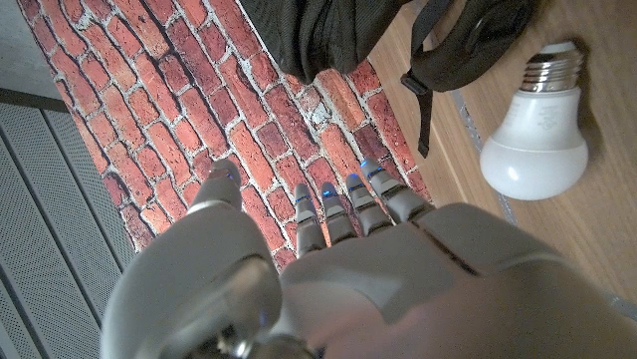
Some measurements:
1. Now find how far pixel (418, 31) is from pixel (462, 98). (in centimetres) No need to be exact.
9 cm
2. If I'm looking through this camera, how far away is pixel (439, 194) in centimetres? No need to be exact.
48 cm
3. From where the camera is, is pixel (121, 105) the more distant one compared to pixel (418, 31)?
yes
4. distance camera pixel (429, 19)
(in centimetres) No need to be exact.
21 cm
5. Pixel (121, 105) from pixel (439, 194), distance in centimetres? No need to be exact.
86 cm
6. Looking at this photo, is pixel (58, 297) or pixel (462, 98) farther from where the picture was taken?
pixel (58, 297)
